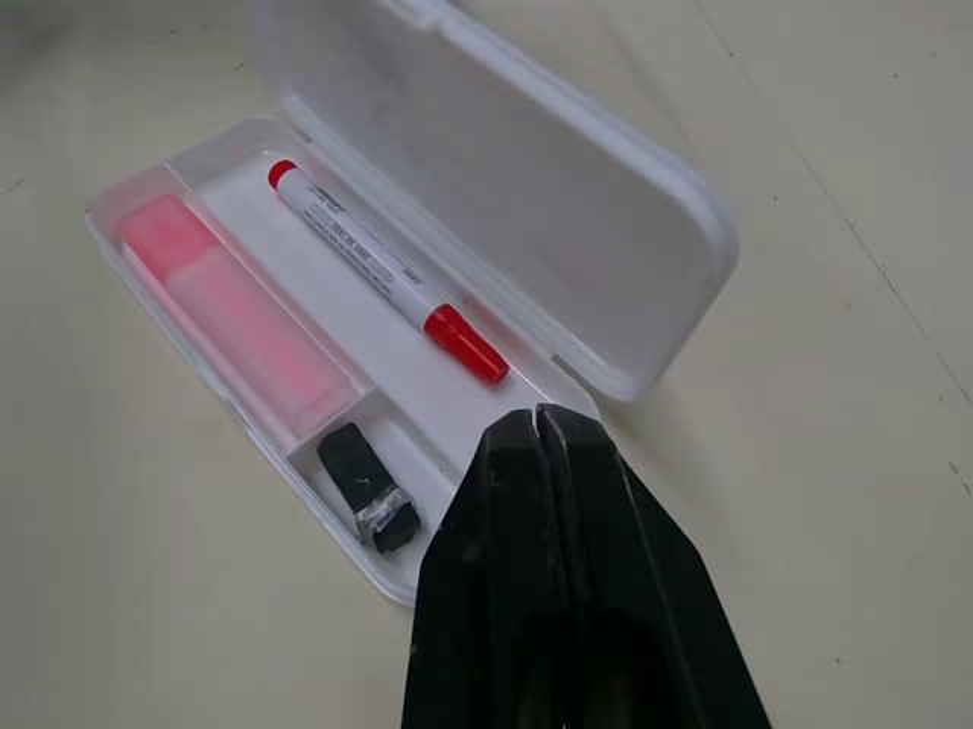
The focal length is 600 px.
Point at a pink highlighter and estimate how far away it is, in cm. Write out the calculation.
Location: (268, 360)
Endpoints: (196, 346), (262, 287)
Apparent size = sqrt((262 - 196)**2 + (346 - 287)**2) = 89 px
Physical size ~ 3.0 cm
Depth = focal length * physical size / apparent size = 600 * 3.0 / 89 = 20.2 cm
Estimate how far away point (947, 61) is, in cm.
32.1
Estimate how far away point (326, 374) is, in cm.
20.2
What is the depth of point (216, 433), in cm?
19.2
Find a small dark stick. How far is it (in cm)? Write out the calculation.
Location: (386, 517)
Endpoints: (339, 428), (399, 546)
Apparent size = sqrt((399 - 339)**2 + (546 - 428)**2) = 132 px
Physical size ~ 4.0 cm
Depth = focal length * physical size / apparent size = 600 * 4.0 / 132 = 18.2 cm
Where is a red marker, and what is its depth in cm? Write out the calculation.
Location: (403, 287)
Endpoints: (375, 285), (400, 259)
Apparent size = sqrt((400 - 375)**2 + (285 - 259)**2) = 36 px
Physical size ~ 1.4 cm
Depth = focal length * physical size / apparent size = 600 * 1.4 / 36 = 23.3 cm
